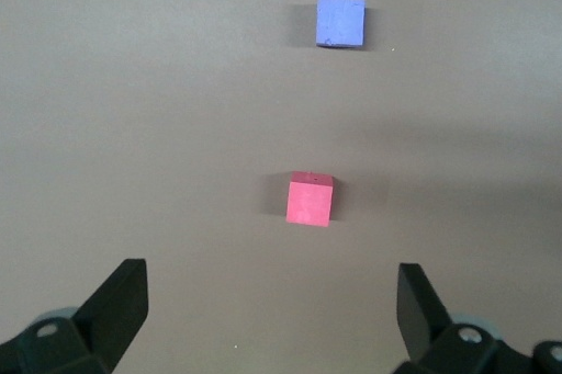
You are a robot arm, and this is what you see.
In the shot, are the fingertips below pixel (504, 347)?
No.

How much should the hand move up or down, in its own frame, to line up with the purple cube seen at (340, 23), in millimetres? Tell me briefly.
Move 161 mm up.

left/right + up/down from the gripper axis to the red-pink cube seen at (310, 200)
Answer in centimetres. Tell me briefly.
Move 2.4 cm to the right and 7.8 cm down.

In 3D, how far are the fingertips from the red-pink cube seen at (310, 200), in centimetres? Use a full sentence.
The Euclidean distance from the gripper fingertips to the red-pink cube seen at (310, 200) is 43.1 cm.

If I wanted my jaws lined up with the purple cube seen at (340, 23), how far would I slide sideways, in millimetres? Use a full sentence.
Measured sideways from the fingers, the position of the purple cube seen at (340, 23) is 63 mm to the right.

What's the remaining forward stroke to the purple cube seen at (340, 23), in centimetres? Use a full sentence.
The forward offset of the purple cube seen at (340, 23) from the gripper's fingertips along the approach axis is 40.5 cm.

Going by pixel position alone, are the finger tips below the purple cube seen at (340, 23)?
Yes.

